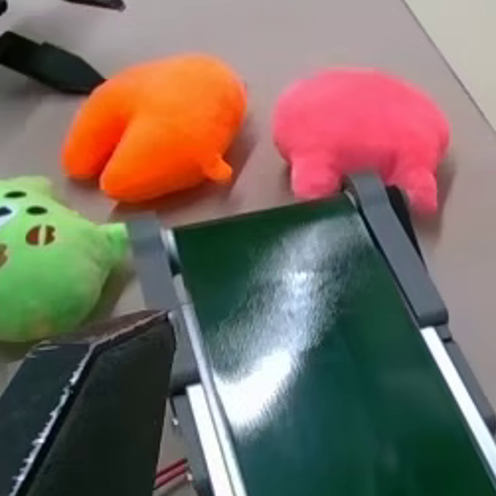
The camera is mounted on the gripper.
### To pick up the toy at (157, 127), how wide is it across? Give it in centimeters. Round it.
I'd say 10 centimeters.

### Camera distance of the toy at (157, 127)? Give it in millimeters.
Roughly 408 millimeters.

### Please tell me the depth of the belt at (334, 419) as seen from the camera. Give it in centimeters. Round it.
The belt at (334, 419) sits about 29 centimeters away.

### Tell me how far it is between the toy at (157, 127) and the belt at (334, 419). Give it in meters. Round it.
Roughly 0.21 meters in a straight line.

